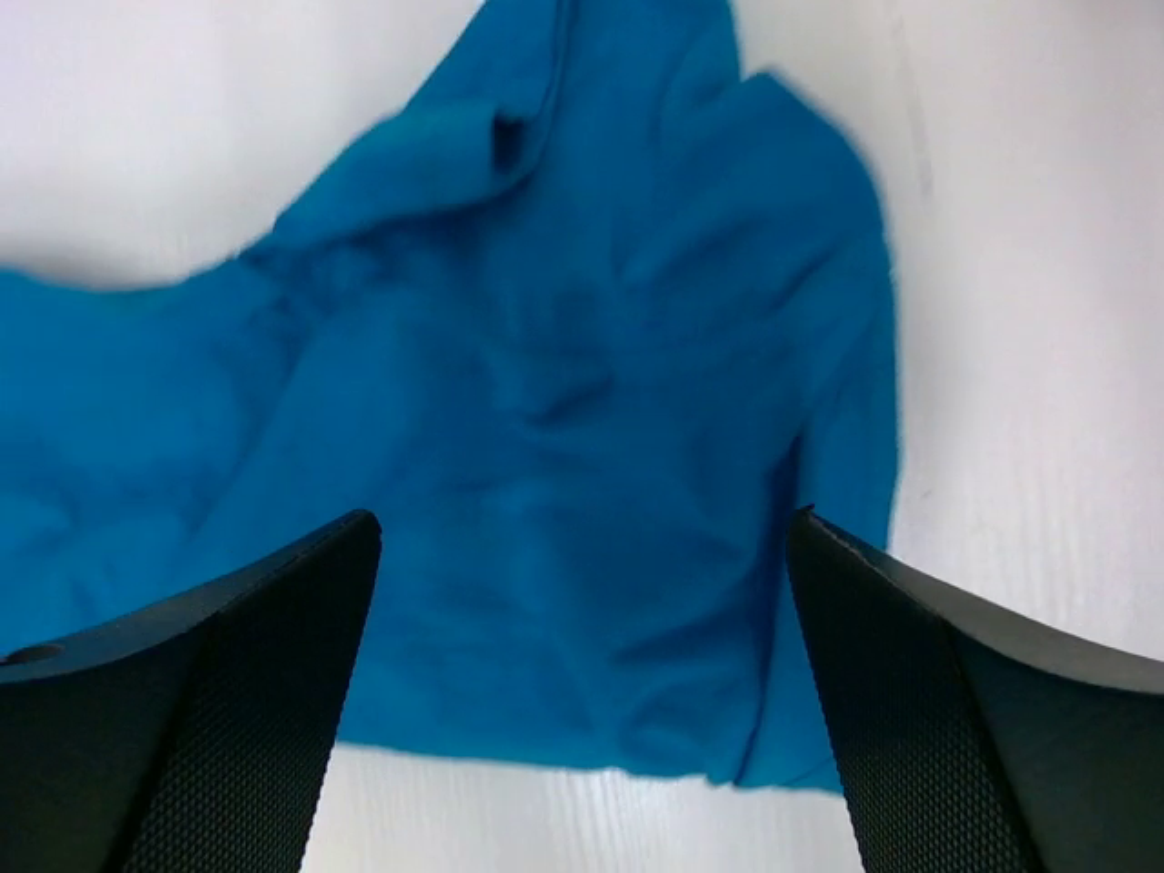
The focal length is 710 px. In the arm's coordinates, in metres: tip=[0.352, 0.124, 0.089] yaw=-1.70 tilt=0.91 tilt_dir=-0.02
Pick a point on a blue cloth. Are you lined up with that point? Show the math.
Blue cloth: at (568, 326)
Where the gripper would land if lowered vertically: (610, 496)
Gap right in the image: about -0.012 m
Gap up in the image: about 0.054 m
Image right, in the arm's axes = (cos(yaw), sin(yaw)) = (cos(-1.70), sin(-1.70)) = (-0.129, -0.992)
Image up, in the arm's axes = (-sin(yaw), cos(yaw)) = (0.992, -0.129)
Move = gap right * image right + gap up * image up = -0.012 * (-0.129, -0.992) + 0.054 * (0.992, -0.129) = (0.055, 0.005) m
New position = tip + move = (0.352, 0.124) + (0.055, 0.005) = (0.407, 0.129) m
Length of the move = sqrt(0.055^2 + 0.005^2) = 0.055 m
Lined up (within 0.02 m)? 0.055 >= 0.02, so no
